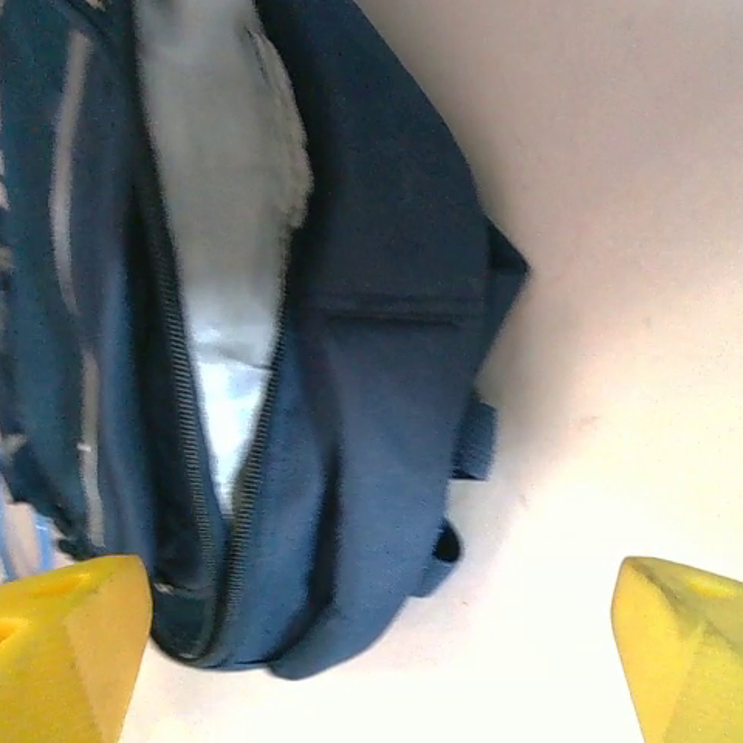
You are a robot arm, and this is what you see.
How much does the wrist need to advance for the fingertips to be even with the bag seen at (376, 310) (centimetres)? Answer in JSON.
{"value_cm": 9.3}
